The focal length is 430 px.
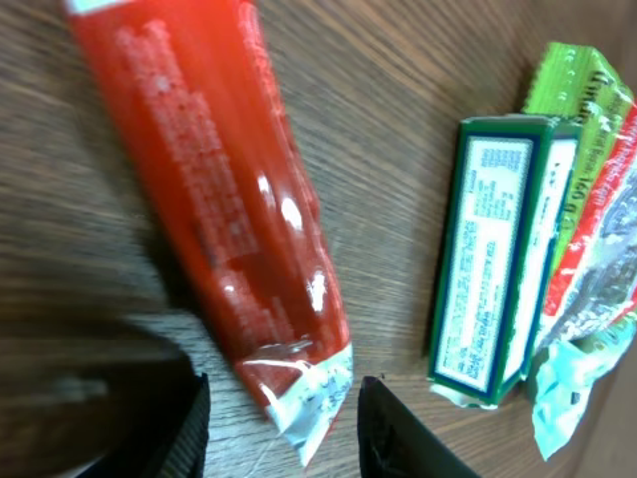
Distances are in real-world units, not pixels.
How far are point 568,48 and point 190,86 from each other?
0.453ft

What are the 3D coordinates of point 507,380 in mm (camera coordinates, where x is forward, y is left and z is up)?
(154, -65, -49)

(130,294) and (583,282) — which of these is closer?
(130,294)

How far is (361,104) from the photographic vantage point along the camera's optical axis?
0.107 meters

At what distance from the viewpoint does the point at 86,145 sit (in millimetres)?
65

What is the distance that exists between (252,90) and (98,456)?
0.245 ft

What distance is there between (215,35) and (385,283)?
0.094m

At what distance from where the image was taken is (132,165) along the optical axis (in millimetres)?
71

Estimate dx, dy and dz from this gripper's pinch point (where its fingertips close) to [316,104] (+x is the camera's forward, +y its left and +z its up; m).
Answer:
(0.002, -0.008, 0.065)

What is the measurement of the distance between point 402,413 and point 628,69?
265 millimetres

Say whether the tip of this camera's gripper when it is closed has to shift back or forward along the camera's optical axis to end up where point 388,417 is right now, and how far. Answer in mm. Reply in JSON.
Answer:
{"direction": "back", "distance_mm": 22}

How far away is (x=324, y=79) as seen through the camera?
9.6 centimetres

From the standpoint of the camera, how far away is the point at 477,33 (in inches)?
5.30

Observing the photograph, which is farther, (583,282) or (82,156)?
(583,282)

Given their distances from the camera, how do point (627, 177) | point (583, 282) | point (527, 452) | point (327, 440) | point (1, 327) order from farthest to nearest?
point (527, 452) > point (583, 282) > point (627, 177) > point (327, 440) > point (1, 327)

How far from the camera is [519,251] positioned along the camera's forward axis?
13.6 centimetres

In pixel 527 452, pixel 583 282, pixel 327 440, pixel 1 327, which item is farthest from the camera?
pixel 527 452

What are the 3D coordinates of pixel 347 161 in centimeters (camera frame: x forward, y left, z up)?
(10.8, -0.7, 1.9)

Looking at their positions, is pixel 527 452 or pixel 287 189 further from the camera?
pixel 527 452

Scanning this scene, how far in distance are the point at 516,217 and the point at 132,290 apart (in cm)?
11.0

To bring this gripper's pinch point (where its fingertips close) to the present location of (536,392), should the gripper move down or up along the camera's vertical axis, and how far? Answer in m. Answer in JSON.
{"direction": "down", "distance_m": 0.053}

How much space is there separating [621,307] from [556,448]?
0.096m

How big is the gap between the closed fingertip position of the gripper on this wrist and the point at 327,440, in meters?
0.052

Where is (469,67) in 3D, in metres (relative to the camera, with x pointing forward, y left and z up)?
(0.136, -0.046, 0.053)

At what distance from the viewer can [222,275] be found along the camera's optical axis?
3.00 inches

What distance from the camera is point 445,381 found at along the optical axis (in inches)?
6.21

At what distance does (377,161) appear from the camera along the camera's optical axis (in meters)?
0.117
